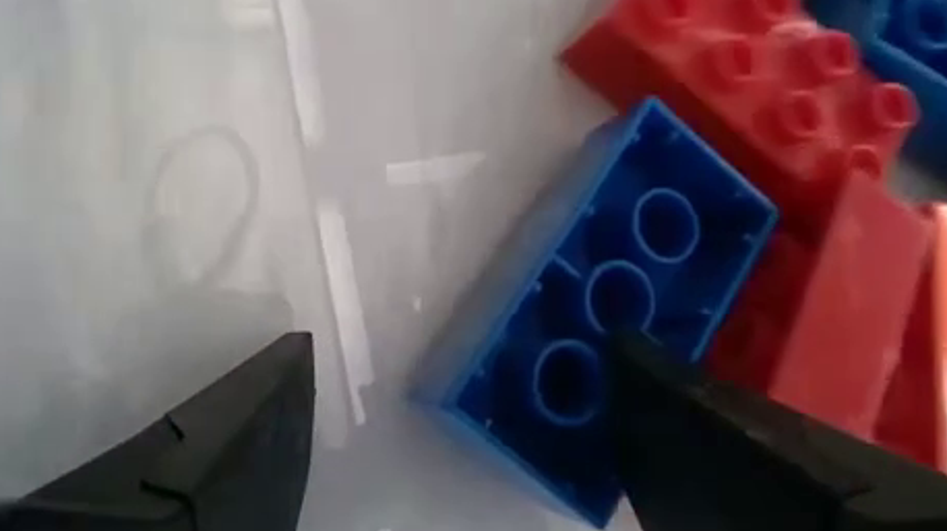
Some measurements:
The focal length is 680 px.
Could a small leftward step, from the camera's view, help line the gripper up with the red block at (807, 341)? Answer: no
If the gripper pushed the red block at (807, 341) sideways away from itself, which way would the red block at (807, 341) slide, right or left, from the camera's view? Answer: right
